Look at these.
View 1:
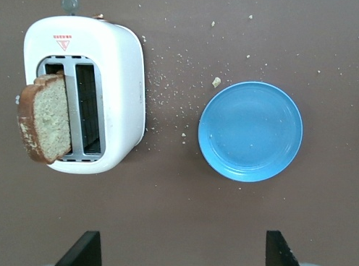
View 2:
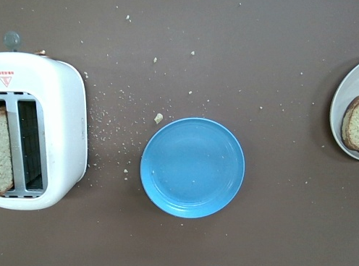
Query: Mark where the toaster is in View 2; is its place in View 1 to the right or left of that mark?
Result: Right.
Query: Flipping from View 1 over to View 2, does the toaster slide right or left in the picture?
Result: Left.
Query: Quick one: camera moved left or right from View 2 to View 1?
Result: Left.
